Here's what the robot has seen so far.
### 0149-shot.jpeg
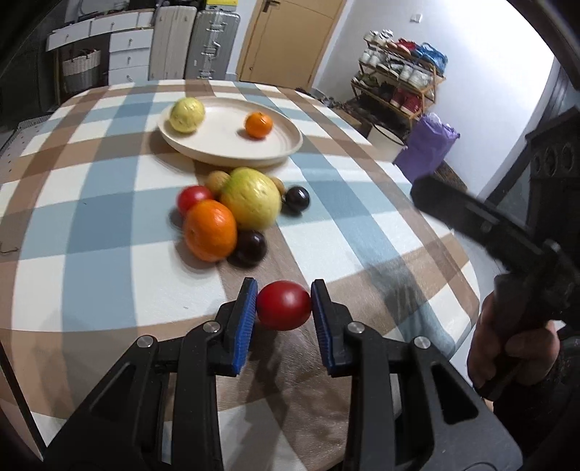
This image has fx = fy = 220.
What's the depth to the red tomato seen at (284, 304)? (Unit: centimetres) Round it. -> 11 cm.
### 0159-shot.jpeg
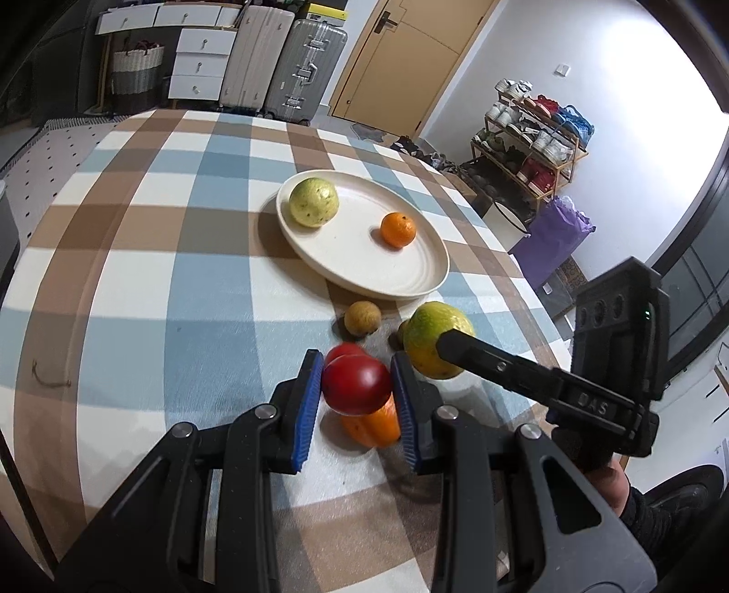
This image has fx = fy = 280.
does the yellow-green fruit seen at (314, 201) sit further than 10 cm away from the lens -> Yes.
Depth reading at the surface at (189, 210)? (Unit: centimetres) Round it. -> 23 cm.
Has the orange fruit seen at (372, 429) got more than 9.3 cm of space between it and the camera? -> Yes.
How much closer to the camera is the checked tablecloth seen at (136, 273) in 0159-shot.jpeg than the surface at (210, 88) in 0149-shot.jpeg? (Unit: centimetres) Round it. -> 26 cm.
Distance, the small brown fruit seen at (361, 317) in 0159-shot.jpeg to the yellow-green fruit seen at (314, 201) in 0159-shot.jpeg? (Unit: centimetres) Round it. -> 12 cm.
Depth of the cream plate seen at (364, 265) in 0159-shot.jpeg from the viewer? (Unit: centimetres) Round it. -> 28 cm.
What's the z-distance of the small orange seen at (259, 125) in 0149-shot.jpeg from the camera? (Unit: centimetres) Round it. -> 28 cm.
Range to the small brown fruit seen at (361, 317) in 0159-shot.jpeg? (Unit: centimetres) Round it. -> 21 cm.
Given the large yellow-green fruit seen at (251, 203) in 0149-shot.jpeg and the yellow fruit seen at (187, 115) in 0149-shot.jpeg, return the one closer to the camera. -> The large yellow-green fruit.
